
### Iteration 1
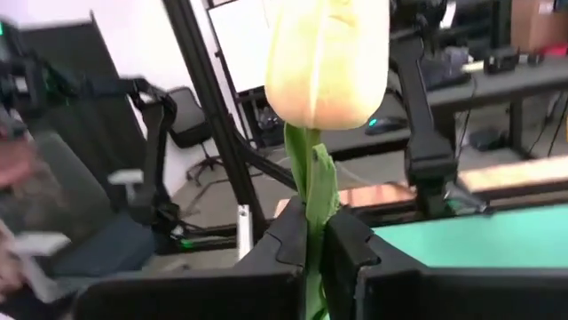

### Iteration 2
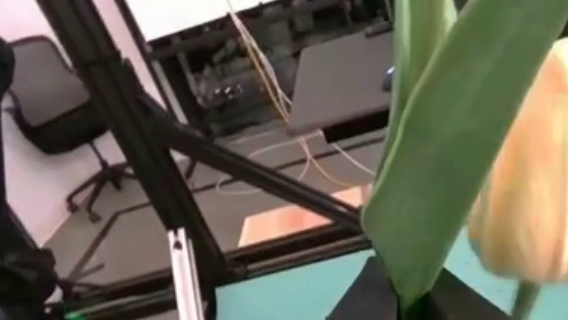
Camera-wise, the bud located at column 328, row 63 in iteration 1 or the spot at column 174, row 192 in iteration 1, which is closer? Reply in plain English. The bud located at column 328, row 63 in iteration 1 sits closer.
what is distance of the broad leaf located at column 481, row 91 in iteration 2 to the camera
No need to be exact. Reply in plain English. 7 cm from the camera.
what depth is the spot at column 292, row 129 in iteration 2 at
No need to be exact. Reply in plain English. It's 91 cm away.
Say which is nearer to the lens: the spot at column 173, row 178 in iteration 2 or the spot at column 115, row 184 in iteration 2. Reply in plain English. Going with the spot at column 173, row 178 in iteration 2.
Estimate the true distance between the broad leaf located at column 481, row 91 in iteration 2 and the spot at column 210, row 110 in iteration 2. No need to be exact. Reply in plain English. The distance is about 356 cm.
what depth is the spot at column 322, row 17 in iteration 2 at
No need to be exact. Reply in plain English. It's about 323 cm away.
